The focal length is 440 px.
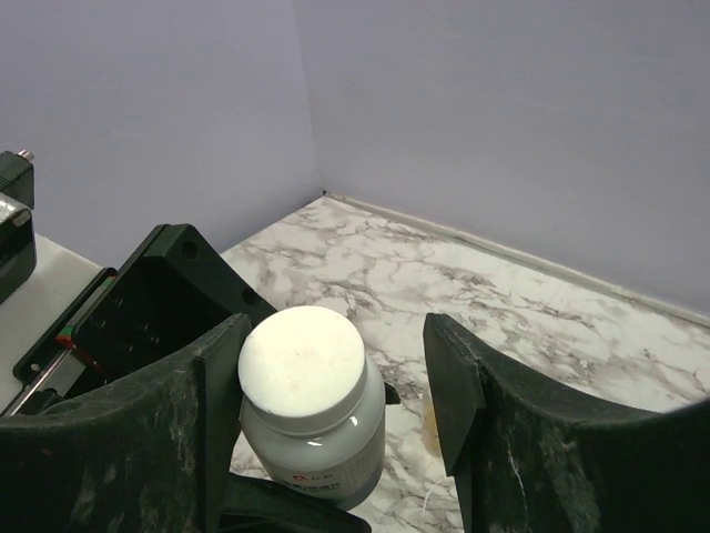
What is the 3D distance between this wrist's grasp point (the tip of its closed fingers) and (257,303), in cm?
5.6

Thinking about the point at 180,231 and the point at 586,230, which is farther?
the point at 586,230

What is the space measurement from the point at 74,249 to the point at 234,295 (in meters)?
0.578

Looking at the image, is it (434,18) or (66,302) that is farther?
(434,18)

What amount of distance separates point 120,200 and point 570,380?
672 mm

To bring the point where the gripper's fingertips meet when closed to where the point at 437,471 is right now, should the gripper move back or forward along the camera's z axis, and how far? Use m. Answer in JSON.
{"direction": "forward", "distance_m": 0.284}

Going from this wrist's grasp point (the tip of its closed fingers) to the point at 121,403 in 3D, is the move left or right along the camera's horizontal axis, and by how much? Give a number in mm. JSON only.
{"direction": "left", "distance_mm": 34}

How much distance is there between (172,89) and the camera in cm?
66.7

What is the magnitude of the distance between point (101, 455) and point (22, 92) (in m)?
0.649

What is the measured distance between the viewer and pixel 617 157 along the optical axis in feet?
1.834

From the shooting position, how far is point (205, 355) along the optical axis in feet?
0.341

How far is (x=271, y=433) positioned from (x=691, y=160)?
23.19 inches

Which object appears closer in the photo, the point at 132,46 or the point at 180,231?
the point at 180,231

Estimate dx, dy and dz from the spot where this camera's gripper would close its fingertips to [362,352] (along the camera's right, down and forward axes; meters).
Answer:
(0.008, 0.007, -0.016)

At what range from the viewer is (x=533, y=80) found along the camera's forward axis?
581 mm

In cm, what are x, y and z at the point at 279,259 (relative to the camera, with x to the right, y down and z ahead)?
(-13.6, -1.6, 76.0)

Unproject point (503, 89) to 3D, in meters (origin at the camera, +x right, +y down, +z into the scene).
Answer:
(0.207, -0.254, 0.615)

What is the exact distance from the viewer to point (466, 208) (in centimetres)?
75.9

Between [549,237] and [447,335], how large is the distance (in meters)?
0.632

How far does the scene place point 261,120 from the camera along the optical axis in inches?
31.89

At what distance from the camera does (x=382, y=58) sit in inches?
28.34

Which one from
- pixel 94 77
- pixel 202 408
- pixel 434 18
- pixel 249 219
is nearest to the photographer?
pixel 202 408

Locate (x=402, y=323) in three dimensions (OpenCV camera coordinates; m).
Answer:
(0.062, 0.076, 0.607)

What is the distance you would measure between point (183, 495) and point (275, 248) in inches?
28.06

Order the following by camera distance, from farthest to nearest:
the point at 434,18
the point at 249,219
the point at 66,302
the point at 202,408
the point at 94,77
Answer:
1. the point at 249,219
2. the point at 434,18
3. the point at 94,77
4. the point at 66,302
5. the point at 202,408

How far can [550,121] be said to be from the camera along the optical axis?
1.944ft

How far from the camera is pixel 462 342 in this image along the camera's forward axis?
11.1cm
